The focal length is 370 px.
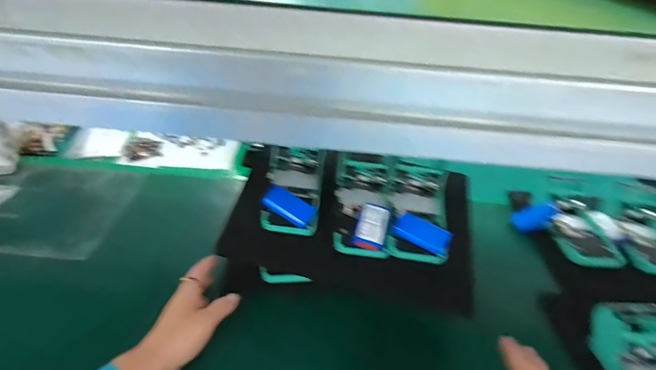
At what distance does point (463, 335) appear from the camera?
462mm

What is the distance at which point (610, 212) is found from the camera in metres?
0.71

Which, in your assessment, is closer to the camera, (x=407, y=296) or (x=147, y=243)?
(x=407, y=296)

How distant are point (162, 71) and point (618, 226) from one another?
2.559 ft

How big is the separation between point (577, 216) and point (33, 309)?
91.1 cm

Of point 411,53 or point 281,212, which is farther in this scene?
point 281,212

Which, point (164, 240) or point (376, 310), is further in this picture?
point (164, 240)

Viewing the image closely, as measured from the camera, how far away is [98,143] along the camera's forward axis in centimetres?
79.3

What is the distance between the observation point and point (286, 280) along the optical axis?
0.50 meters

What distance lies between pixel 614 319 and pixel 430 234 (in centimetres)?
23.0

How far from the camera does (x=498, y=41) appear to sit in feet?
0.50

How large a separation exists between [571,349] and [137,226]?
67.3 centimetres

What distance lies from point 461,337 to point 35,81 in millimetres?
484

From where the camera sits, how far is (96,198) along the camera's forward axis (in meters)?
0.61

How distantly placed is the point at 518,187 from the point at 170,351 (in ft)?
2.18

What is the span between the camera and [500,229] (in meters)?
0.66

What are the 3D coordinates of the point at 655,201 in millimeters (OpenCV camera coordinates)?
(573, 31, 706)

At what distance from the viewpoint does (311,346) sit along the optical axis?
1.532ft

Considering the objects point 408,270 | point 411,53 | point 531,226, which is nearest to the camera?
point 411,53

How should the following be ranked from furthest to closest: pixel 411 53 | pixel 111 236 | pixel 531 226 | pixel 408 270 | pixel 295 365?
pixel 531 226, pixel 111 236, pixel 408 270, pixel 295 365, pixel 411 53

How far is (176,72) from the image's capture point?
150mm

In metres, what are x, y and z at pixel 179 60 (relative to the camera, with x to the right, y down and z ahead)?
(-0.060, -0.050, 0.146)

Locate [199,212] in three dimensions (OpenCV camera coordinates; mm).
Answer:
(-246, 53, 676)
